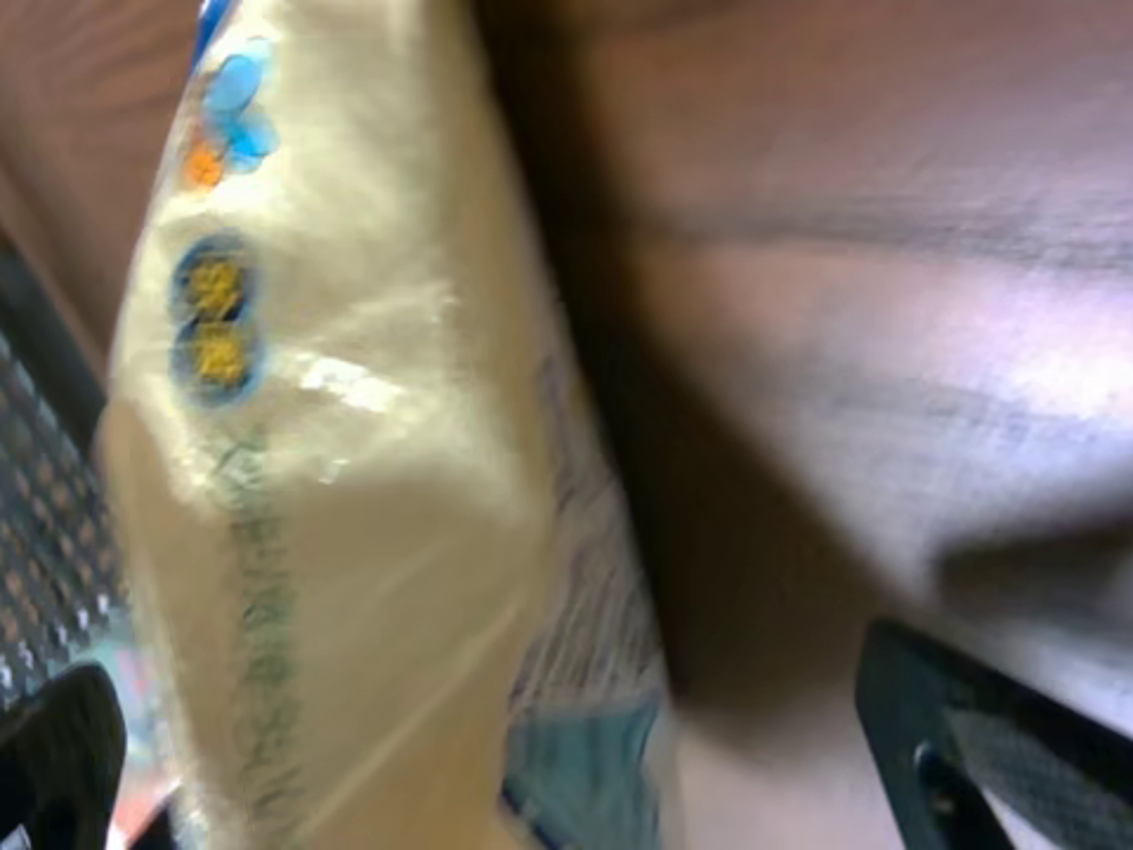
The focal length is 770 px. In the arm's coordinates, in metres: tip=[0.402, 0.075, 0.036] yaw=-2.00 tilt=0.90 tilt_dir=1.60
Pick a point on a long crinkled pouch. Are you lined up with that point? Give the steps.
Long crinkled pouch: at (393, 615)
Going straight down, the gripper lands at: (710, 491)
Gap right in the image ≈ -0.013 m
Gap up in the image ≈ 0.004 m
Image right, in the arm's axes = (cos(yaw), sin(yaw)) = (cos(-2.00), sin(-2.00)) = (-0.416, -0.909)
Image up, in the arm's axes = (-sin(yaw), cos(yaw)) = (0.909, -0.416)
Move = gap right × image right + gap up × image up = -0.013 × (-0.416, -0.909) + 0.004 × (0.909, -0.416) = (0.009, 0.010) m
Target = tip + move = (0.402, 0.075) + (0.009, 0.010) = (0.411, 0.085) m
Distance to move = √(0.009² + 0.010²) = 0.013 m
Lined up (within 0.02 m)? 0.013 < 0.02, so yes
